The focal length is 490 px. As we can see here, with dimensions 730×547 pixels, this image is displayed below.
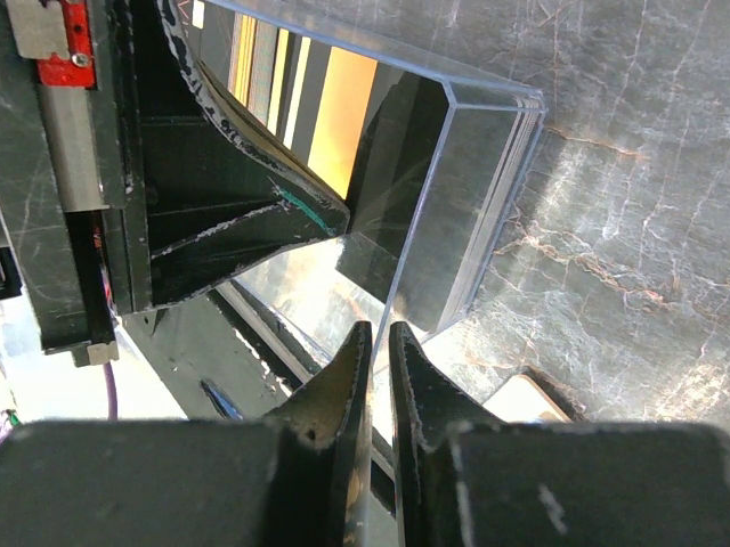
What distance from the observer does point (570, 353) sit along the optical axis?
0.172 meters

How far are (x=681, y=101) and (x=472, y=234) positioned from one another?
7.3 cm

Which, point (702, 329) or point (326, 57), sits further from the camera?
point (326, 57)

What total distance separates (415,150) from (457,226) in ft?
0.107

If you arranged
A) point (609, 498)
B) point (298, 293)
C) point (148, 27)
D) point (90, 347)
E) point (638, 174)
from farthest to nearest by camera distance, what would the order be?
point (298, 293) > point (638, 174) > point (90, 347) > point (148, 27) > point (609, 498)

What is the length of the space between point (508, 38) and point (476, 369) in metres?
0.124

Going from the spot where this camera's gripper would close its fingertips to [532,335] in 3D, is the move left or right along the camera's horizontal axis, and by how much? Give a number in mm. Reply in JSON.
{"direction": "right", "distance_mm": 57}

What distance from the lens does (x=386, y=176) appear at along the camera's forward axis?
19.1 centimetres

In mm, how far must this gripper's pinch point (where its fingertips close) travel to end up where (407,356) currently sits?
40

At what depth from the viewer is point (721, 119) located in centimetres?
12.8

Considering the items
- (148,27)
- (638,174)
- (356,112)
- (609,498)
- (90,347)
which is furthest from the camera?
(356,112)

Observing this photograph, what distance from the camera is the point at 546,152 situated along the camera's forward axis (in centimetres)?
16.2

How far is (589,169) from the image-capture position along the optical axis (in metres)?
0.154

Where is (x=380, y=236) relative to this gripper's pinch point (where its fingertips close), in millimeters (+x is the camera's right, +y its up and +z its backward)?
(1, 33, -52)

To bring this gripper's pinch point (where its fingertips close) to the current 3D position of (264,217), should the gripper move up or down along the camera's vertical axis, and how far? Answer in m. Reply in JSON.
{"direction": "up", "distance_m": 0.036}

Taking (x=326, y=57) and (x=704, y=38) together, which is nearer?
(x=704, y=38)

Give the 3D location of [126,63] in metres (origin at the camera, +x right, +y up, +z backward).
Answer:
(-0.044, 0.039, -0.092)

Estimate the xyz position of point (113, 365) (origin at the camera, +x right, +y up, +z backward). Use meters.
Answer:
(-0.234, -0.085, -0.467)

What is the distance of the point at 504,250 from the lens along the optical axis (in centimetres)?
18.0

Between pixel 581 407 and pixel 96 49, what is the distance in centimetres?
17.5

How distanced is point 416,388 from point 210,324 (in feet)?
0.867

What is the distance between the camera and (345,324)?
0.247 m

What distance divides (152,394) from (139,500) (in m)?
0.431

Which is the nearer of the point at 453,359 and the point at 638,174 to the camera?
the point at 638,174

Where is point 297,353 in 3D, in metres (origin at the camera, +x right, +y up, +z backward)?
(-0.038, -0.046, -0.282)

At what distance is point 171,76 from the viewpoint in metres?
0.107

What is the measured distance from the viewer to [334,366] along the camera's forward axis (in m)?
0.106
